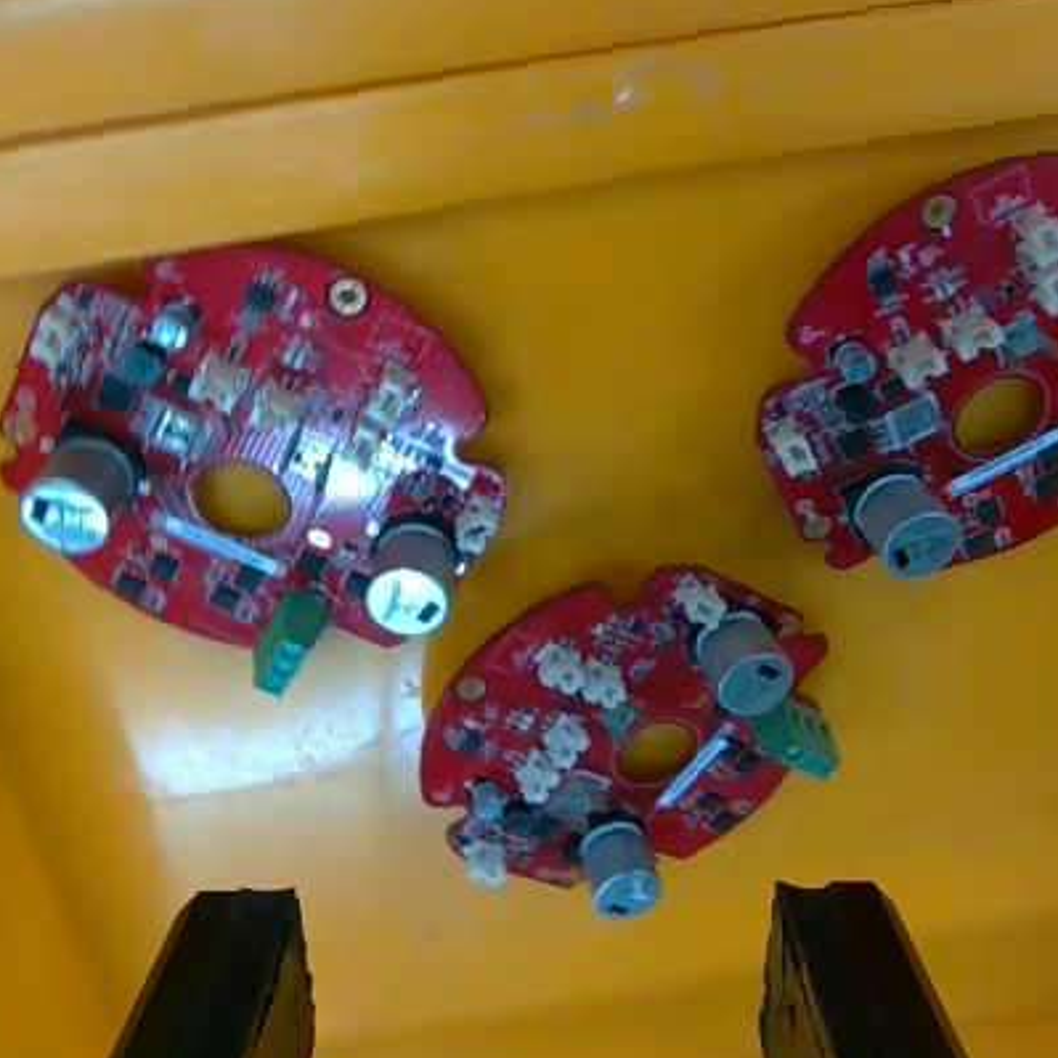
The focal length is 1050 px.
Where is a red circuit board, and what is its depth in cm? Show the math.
Location: (266, 361)
Edge pixels: (19, 366), (494, 525)
Apparent size = sqrt((494 - 19)^2 + (525 - 366)^2) = 501 px
Real size ≈ 9.1 cm
Distance from the camera = focal length * real size / apparent size = 1050 * 9.1 / 501 = 19.1 cm
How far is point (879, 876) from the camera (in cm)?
27.3
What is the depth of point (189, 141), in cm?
12.0
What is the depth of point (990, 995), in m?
0.29
